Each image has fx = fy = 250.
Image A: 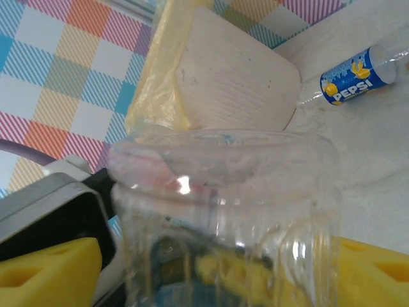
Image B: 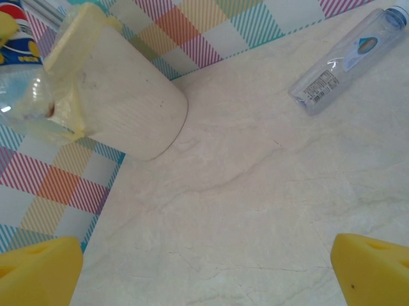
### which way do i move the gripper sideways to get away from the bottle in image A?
left

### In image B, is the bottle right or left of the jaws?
right

